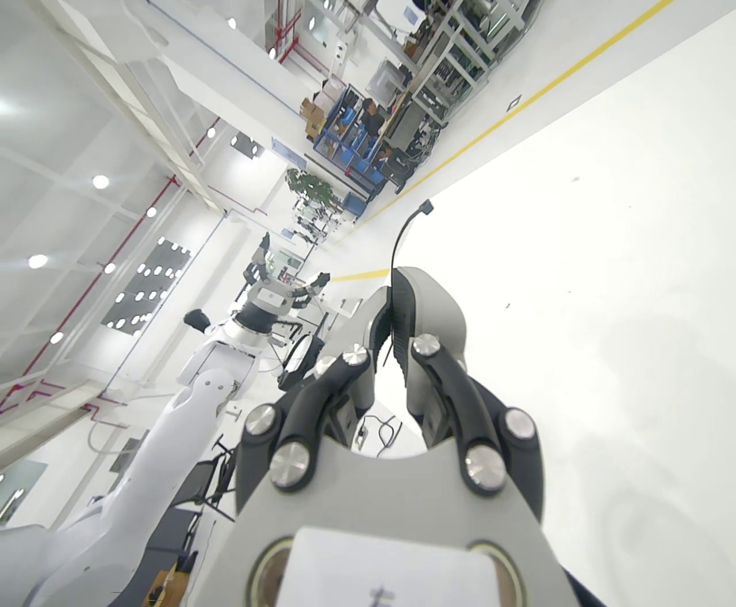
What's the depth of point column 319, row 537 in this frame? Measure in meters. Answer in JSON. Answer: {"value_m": 0.048}
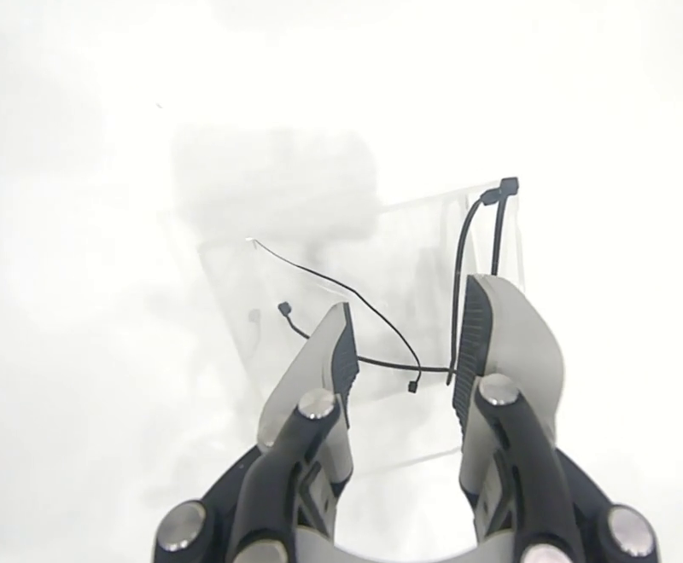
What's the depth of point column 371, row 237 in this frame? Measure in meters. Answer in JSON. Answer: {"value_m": 0.157}
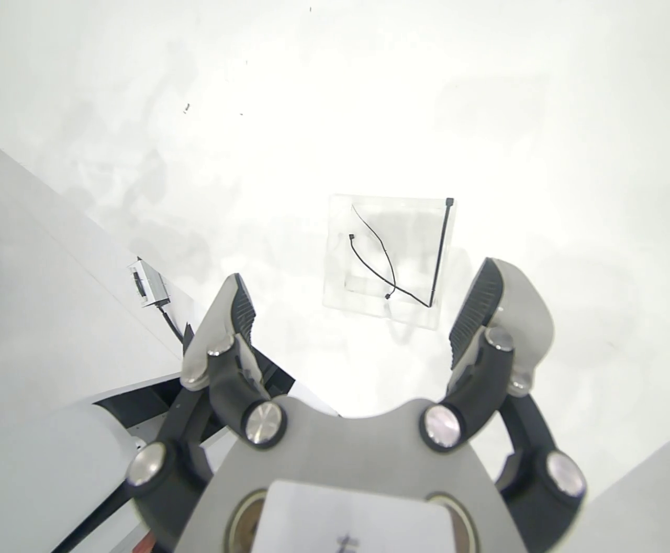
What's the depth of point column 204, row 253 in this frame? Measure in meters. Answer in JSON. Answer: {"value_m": 0.287}
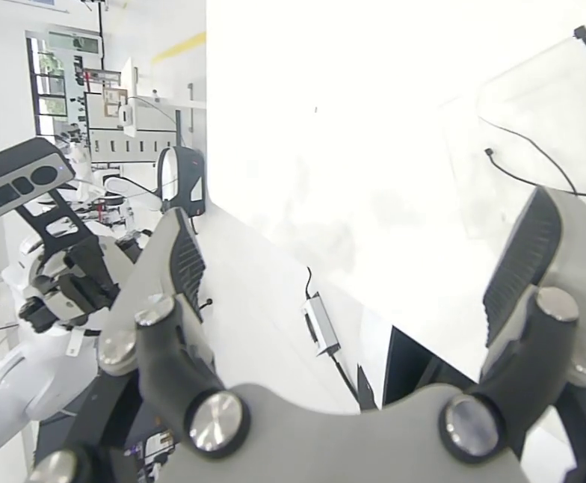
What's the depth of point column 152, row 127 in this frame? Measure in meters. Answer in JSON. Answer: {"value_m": 3.404}
